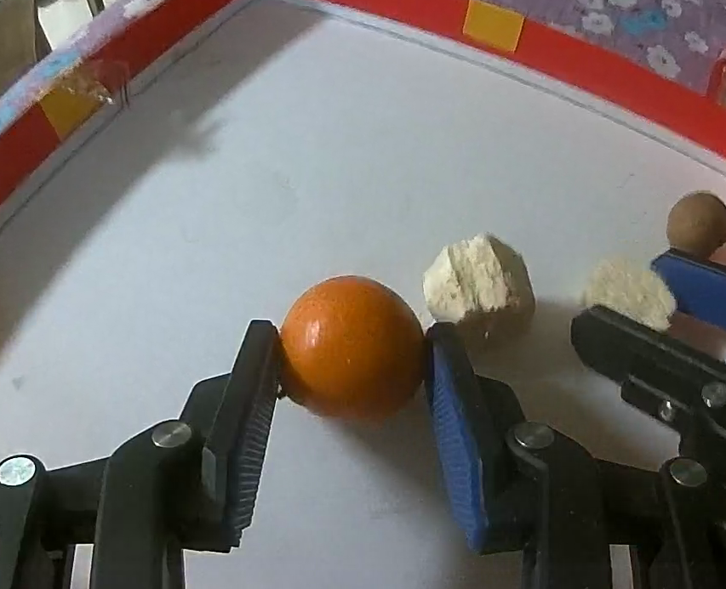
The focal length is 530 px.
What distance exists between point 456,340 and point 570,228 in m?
0.082

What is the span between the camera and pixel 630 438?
0.133 metres

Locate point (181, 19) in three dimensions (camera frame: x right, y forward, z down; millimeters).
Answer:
(-79, 195, -117)

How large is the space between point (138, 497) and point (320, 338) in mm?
50

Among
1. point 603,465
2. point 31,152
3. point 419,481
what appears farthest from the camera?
point 31,152

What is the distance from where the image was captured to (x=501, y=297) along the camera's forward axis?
0.398 ft

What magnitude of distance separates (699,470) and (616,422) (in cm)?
6.8

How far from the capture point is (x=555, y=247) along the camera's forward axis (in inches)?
6.48

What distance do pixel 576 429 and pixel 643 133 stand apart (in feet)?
0.446

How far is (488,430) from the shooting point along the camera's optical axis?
0.279ft

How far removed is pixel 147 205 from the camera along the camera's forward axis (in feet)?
0.537

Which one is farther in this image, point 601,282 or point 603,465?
point 601,282

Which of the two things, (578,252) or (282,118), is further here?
(282,118)

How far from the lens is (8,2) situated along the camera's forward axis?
2.082 feet

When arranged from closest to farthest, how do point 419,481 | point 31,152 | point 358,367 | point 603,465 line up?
point 603,465, point 358,367, point 419,481, point 31,152

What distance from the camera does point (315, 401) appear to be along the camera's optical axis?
11.0 centimetres

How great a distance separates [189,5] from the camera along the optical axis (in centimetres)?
19.4

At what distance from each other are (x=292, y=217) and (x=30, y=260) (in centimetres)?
9.1

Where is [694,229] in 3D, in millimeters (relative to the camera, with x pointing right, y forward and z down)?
(111, 150, -18)

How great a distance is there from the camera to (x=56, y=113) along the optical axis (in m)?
0.159

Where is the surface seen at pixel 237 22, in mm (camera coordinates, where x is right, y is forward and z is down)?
(-58, 211, -123)

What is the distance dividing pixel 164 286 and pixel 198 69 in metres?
0.102

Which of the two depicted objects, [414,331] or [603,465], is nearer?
[603,465]
